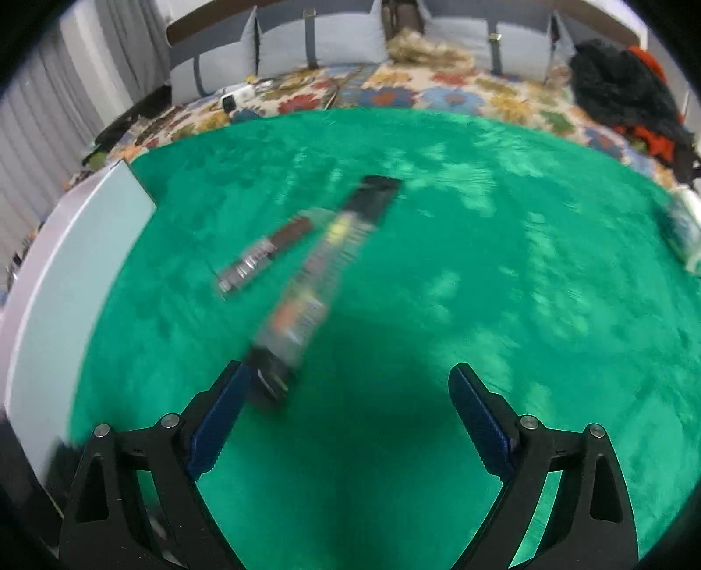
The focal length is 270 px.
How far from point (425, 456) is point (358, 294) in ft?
0.378

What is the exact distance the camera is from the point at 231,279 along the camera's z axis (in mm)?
202

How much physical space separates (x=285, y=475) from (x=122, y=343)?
0.210m

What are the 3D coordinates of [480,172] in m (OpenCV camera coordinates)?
(0.140, -0.123, 0.239)

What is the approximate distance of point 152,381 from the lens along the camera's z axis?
175mm

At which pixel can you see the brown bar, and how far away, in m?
(267, 254), 0.212 m

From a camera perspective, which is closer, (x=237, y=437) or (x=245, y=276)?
(x=237, y=437)

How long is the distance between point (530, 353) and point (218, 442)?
18.0 cm

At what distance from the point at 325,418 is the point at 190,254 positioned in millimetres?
207

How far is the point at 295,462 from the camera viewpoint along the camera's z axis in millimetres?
137

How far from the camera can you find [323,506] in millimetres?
120

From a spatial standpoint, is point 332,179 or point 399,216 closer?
point 399,216

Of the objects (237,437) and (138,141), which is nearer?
(237,437)

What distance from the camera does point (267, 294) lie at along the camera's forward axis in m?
0.200

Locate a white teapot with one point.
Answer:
(686, 228)

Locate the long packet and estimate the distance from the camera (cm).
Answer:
[316, 290], 18.4 cm

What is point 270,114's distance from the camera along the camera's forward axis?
0.601 metres

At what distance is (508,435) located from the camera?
6.1 cm

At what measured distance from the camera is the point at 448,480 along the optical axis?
0.118 m

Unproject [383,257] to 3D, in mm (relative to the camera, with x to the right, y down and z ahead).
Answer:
(28, -25, 202)
